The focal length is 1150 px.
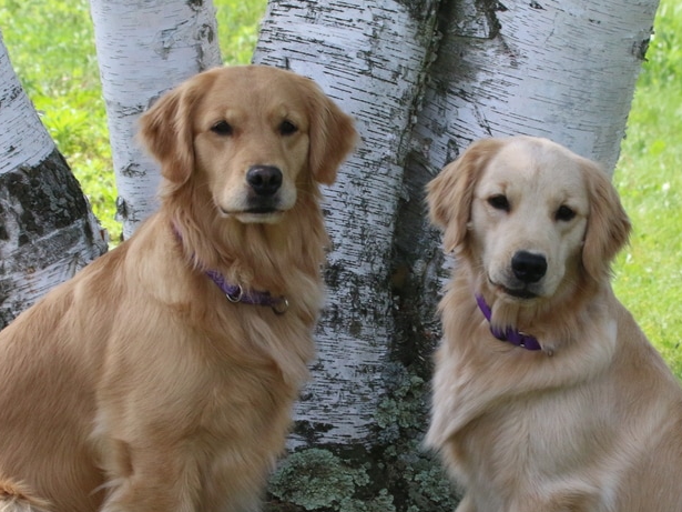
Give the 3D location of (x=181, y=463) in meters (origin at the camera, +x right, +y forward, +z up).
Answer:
(-0.46, 3.31, -0.60)

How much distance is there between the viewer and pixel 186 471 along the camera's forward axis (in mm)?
3320

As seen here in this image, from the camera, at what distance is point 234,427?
3.34 m

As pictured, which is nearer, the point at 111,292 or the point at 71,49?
the point at 111,292

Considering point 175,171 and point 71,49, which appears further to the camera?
point 71,49

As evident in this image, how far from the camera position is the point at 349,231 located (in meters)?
3.83

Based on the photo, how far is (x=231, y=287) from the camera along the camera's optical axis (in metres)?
3.36

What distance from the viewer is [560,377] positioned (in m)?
3.30

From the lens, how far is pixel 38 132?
4.06m

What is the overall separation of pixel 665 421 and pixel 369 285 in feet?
3.58

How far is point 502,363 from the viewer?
337 cm

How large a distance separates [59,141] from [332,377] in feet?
14.7

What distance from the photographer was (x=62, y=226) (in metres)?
4.09

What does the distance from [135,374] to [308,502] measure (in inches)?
34.3

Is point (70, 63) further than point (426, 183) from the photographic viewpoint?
Yes

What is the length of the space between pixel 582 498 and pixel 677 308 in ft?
12.8

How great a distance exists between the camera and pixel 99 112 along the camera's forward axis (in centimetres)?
846

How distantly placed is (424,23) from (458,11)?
15 centimetres

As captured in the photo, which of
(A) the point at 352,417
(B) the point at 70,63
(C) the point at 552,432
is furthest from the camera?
(B) the point at 70,63

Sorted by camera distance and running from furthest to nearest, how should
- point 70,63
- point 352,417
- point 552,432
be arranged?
point 70,63 → point 352,417 → point 552,432

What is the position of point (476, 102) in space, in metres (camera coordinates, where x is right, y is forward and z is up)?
(0.45, 3.82, 0.51)

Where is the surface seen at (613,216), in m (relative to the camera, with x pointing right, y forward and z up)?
(0.80, 3.33, 0.12)

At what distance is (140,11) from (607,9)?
5.21 ft
